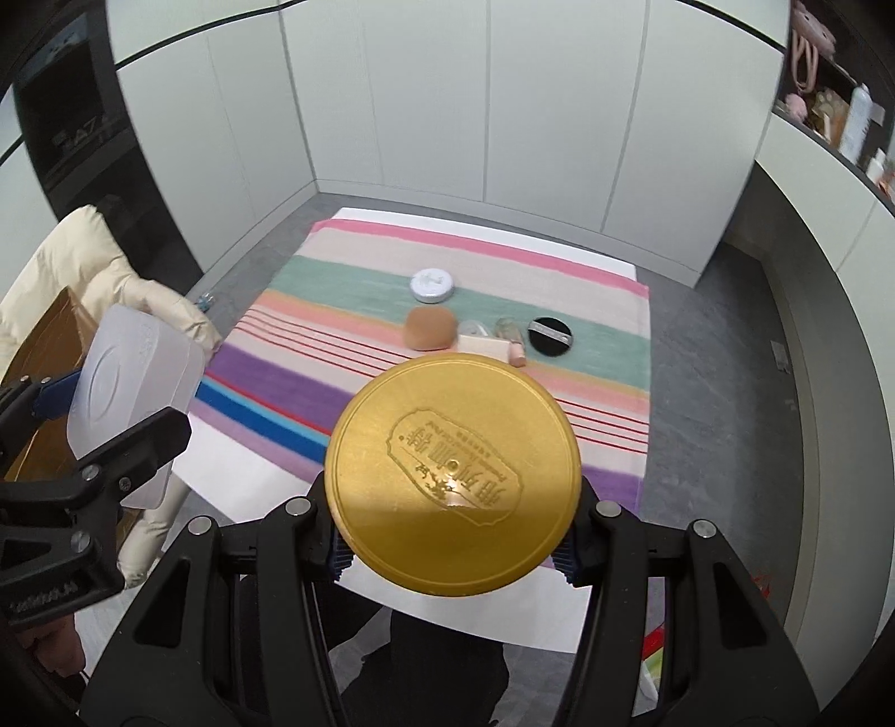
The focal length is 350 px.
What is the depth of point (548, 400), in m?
0.08
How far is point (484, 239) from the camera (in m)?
0.54
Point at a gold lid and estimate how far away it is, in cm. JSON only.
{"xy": [455, 475], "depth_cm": 7.2}
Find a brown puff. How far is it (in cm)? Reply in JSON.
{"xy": [429, 329], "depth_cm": 41.2}
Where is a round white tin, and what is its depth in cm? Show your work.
Position in the image: (432, 285)
Edge pixels: (409, 286), (454, 286)
Size in the image = 454 - 409 = 45 px
Actual size ~ 6.0 cm
Distance = focal length * actual size / size in the image = 350 * 6.0 / 45 = 46.7 cm
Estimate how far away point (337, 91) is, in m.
1.07
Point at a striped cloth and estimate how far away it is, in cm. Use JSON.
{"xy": [391, 263], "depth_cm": 50.7}
